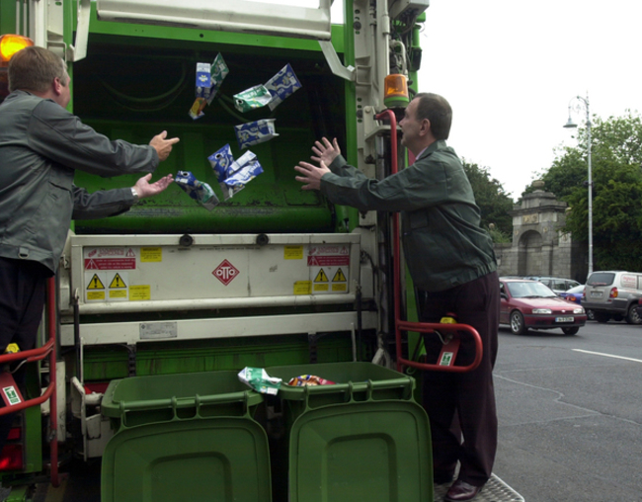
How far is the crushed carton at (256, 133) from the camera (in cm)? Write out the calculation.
Opposite edges: (236, 137), (274, 127)
Physical size ≈ 22.4 cm
Size in pixels = √((274 - 236)² + (137 - 127)²) = 39 px
Focal length ≈ 600 px
Depth = focal length × physical size / size in pixels = 600 × 22.4 / 39 = 344.6 cm
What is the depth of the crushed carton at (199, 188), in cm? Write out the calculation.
Opposite edges: (177, 172), (217, 205)
Physical size ≈ 27.6 cm
Size in pixels = √((217 - 177)² + (205 - 172)²) = 52 px
Depth = focal length × physical size / size in pixels = 600 × 27.6 / 52 = 318.5 cm
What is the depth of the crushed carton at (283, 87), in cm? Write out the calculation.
Opposite edges: (268, 106), (299, 81)
Physical size ≈ 23.1 cm
Size in pixels = √((299 - 268)² + (106 - 81)²) = 40 px
Depth = focal length × physical size / size in pixels = 600 × 23.1 / 40 = 346.5 cm
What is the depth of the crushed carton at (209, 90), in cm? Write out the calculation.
Opposite edges: (221, 55), (188, 114)
Physical size ≈ 38.0 cm
Size in pixels = √((221 - 188)² + (114 - 55)²) = 68 px
Depth = focal length × physical size / size in pixels = 600 × 38.0 / 68 = 335.3 cm
